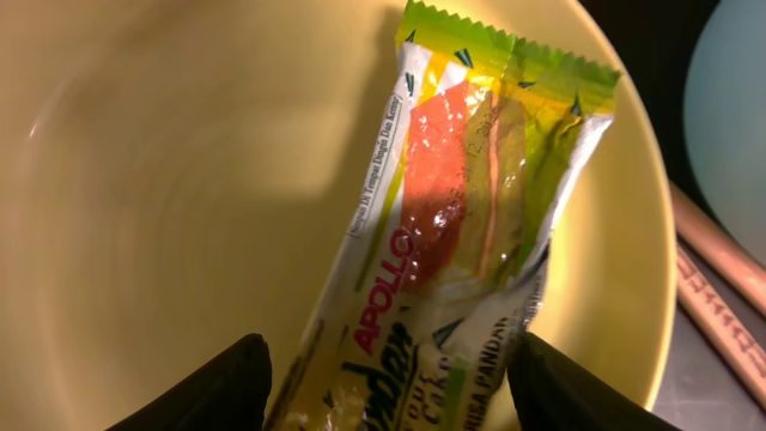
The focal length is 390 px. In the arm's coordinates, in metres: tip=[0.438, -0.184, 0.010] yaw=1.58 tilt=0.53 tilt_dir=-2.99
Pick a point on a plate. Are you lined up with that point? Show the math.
Plate: at (193, 108)
Going straight down, the gripper lands at: (382, 353)
Error right in the picture ≈ -0.057 m
Error up in the picture ≈ 0.067 m
Picture right, in the arm's axes = (cos(yaw), sin(yaw)) = (cos(1.58), sin(1.58)) = (-0.009, 1.000)
Picture up, in the arm's axes = (-sin(yaw), cos(yaw)) = (-1.000, -0.009)
Move = error right * picture right + error up * picture up = -0.057 * (-0.009, 1.000) + 0.067 * (-1.000, -0.009) = (-0.066, -0.058) m
Goal = tip + move = (0.438, -0.184) + (-0.066, -0.058) = (0.372, -0.242) m
Length of the move = sqrt((-0.066)^2 + (-0.058)^2) = 0.088 m
Lined up (within 0.02 m)? 0.088 >= 0.02, so no
